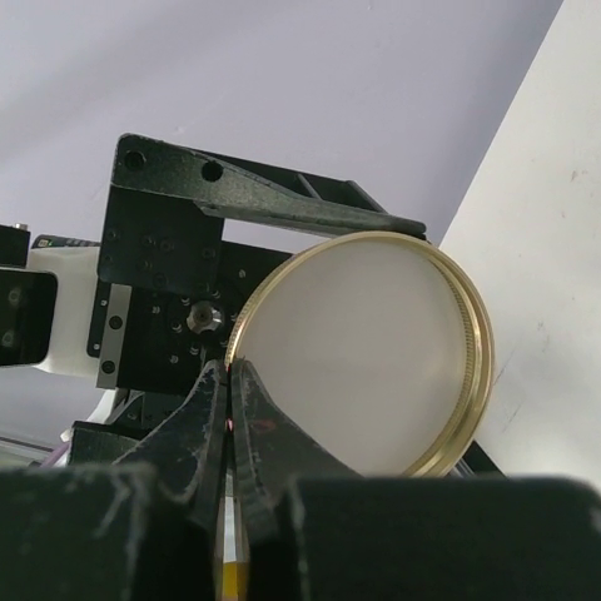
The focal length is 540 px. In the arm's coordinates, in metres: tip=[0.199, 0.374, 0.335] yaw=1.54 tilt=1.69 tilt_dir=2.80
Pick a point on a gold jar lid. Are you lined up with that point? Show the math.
Gold jar lid: at (362, 334)
Where the gripper would land if lowered straight down: (465, 437)
Error right in the image ≈ 0.015 m (measured parallel to the ground, though from here the point appears left of the landing spot)
Error up in the image ≈ 0.015 m
Image right, in the arm's axes = (cos(yaw), sin(yaw)) = (cos(1.54), sin(1.54)) = (0.031, 1.000)
Image up, in the arm's axes = (-sin(yaw), cos(yaw)) = (-1.000, 0.031)
Move = error right × image right + error up × image up = 0.015 × (0.031, 1.000) + 0.015 × (-1.000, 0.031) = (-0.015, 0.015) m
New position = tip + move = (0.199, 0.374) + (-0.015, 0.015) = (0.184, 0.389) m
Length of the move = √((-0.015)² + 0.015²) = 0.021 m
Lined up (within 0.02 m)? 0.021 ≥ 0.02, so no
